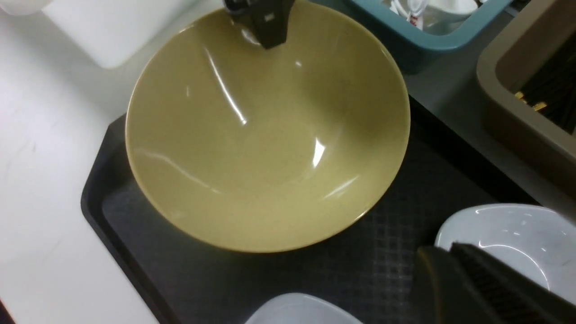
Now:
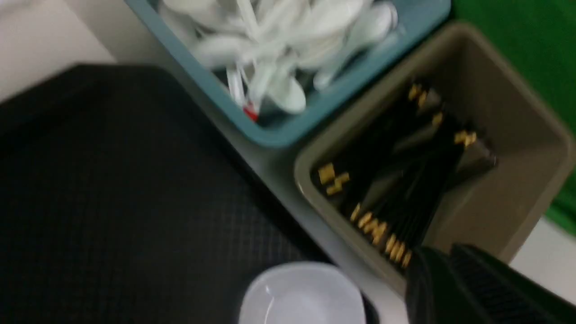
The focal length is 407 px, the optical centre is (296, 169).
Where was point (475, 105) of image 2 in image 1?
out of view
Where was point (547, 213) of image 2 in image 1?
out of view
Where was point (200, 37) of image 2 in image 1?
out of view
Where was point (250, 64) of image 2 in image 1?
out of view
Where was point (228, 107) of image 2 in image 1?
[391, 20]
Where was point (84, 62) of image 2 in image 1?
hidden
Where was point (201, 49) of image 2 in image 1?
out of view
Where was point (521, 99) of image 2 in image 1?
out of view
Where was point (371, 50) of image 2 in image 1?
out of view
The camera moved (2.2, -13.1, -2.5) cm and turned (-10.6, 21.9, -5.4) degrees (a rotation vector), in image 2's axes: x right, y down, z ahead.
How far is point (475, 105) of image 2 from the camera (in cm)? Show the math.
In image 1: out of view, so can't triangulate
Estimated depth ≈ 50.2 cm
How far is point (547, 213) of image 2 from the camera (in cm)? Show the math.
In image 1: out of view, so can't triangulate
Estimated depth ≈ 54.5 cm
